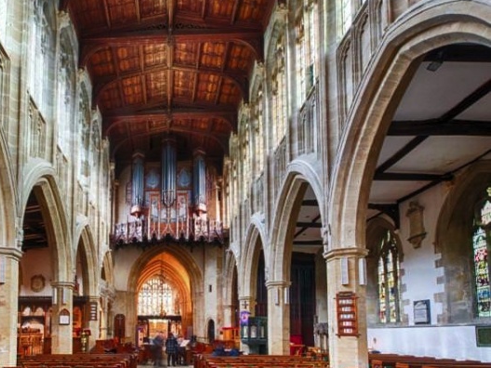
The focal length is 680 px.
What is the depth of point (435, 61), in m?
10.40
